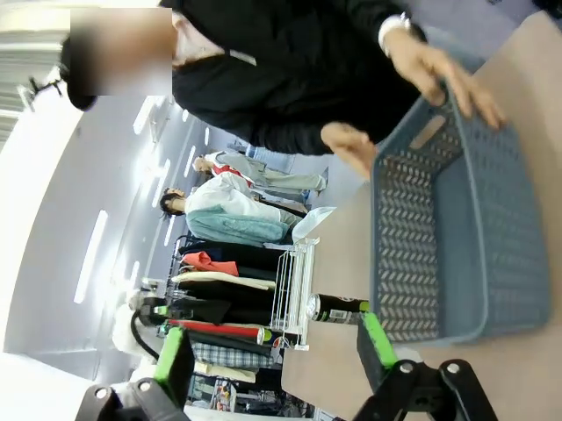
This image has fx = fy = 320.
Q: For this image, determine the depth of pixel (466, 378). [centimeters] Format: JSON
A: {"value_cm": 8.3}
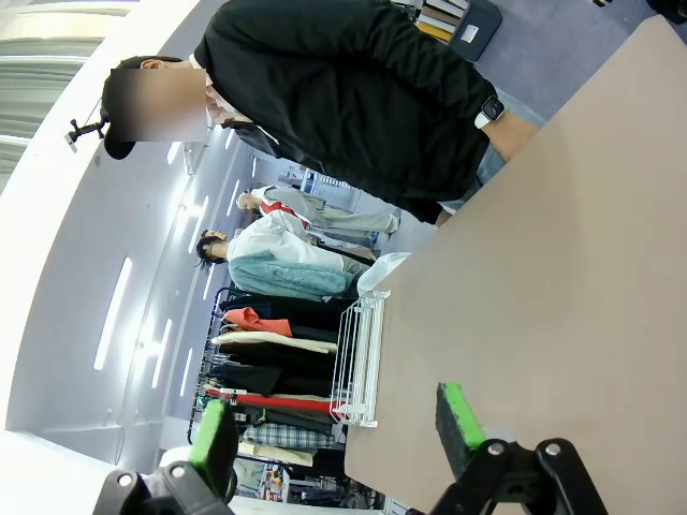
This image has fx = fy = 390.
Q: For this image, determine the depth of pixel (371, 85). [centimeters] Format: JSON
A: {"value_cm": 71.3}
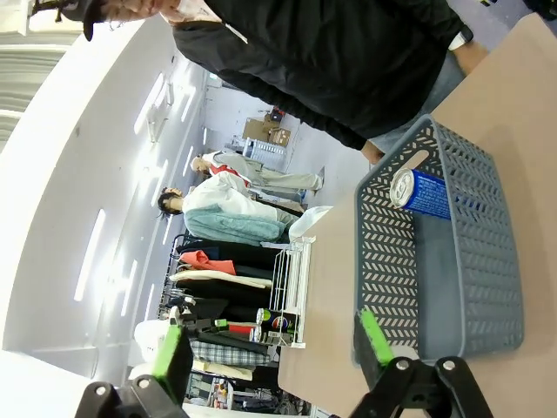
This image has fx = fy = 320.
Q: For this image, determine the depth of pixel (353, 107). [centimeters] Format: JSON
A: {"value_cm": 69.6}
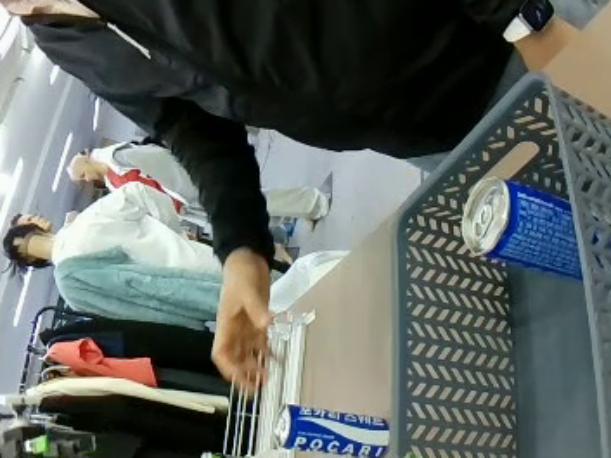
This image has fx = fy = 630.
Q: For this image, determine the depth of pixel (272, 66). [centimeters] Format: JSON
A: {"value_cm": 67.7}
